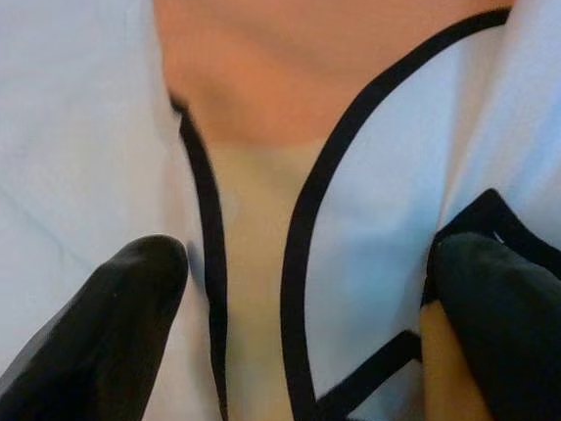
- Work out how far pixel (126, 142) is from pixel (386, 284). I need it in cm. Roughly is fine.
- 12 cm.
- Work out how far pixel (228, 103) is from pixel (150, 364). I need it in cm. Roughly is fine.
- 8 cm.
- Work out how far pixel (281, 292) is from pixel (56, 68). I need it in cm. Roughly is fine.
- 17 cm.
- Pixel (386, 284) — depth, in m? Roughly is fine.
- 0.10 m.
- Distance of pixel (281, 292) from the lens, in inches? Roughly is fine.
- 4 in.
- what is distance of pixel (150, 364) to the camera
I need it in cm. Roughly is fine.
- 8 cm.
